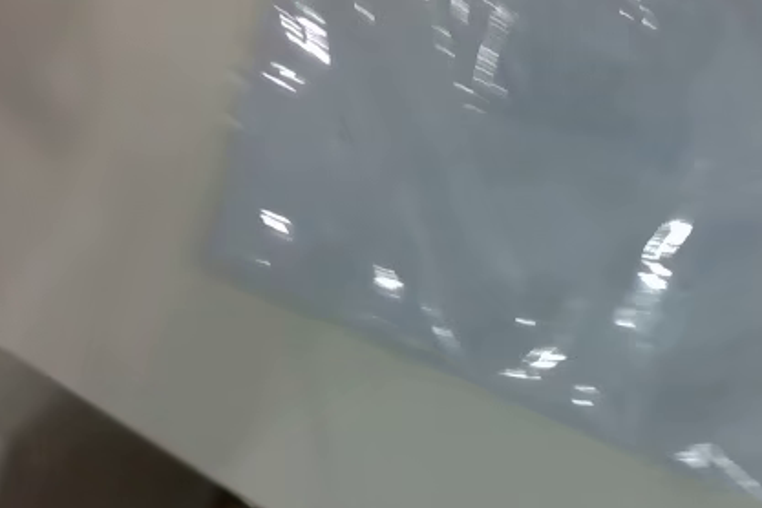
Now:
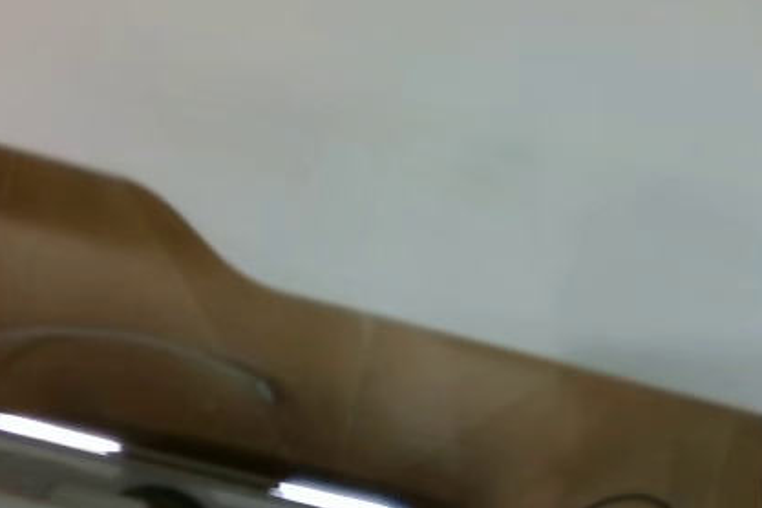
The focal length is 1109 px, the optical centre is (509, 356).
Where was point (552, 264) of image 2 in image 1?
out of view
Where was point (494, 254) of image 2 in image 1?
out of view
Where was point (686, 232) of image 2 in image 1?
out of view
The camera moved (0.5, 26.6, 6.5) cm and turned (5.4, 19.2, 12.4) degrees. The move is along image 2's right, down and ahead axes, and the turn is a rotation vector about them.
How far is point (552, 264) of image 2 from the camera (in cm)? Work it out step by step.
Same point in image 1: out of view, so can't triangulate
Depth ≈ 40.2 cm
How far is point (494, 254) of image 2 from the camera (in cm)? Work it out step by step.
Same point in image 1: out of view, so can't triangulate
Depth ≈ 40.2 cm
